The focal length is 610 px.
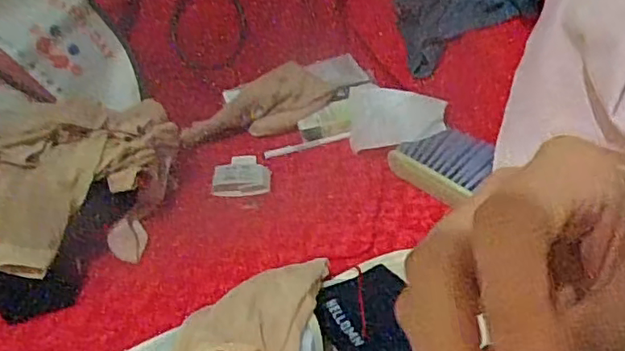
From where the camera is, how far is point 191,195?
74.3cm

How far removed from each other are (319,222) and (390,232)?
0.082 metres

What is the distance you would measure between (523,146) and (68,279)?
1.600 feet

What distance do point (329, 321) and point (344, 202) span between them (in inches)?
8.83

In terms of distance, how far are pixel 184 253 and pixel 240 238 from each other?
0.064 meters

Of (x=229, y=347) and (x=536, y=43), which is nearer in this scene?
(x=229, y=347)

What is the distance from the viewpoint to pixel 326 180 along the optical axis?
760 millimetres

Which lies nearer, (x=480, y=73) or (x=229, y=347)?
(x=229, y=347)

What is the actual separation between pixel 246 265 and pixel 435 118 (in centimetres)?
29.1

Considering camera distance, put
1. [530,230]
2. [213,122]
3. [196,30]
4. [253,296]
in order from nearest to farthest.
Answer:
[530,230] → [253,296] → [213,122] → [196,30]

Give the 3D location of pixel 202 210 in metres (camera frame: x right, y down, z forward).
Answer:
(-0.130, 0.041, 0.717)

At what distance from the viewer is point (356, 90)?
0.873m

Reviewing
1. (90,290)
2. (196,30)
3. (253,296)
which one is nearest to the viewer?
(253,296)

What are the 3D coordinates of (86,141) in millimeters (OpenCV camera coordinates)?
(-250, -38, 671)

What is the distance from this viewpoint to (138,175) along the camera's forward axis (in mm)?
658

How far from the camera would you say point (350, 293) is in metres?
0.538

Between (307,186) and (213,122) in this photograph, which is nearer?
(307,186)

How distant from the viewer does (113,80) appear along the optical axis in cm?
82.5

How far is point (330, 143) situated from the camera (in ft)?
2.712

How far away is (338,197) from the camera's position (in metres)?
0.733

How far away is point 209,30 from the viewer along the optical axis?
951 millimetres

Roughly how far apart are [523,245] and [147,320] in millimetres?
502

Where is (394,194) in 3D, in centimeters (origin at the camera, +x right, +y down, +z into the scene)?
(9.7, 2.3, 72.3)
